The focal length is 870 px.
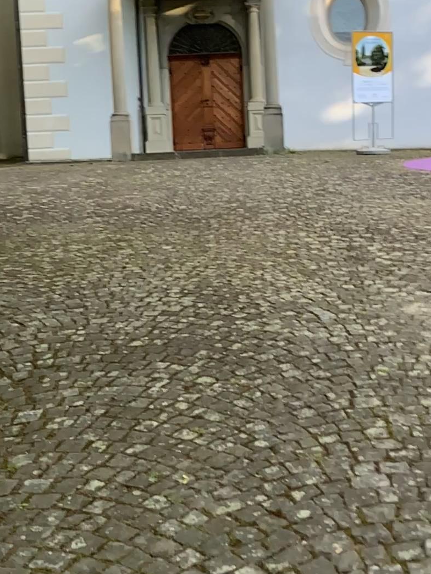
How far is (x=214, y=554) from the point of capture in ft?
7.92

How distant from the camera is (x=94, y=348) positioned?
453 cm

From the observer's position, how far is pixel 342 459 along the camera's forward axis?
2947 mm

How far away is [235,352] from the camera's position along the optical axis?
4275mm

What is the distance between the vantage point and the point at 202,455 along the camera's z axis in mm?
3074

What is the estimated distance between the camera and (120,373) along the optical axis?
4094 millimetres

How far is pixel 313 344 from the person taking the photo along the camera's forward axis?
4.33 meters

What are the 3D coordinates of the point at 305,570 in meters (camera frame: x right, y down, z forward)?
(0.23, 0.72, 2.29)

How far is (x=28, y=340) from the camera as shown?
4767mm

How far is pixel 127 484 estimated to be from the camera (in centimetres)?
291
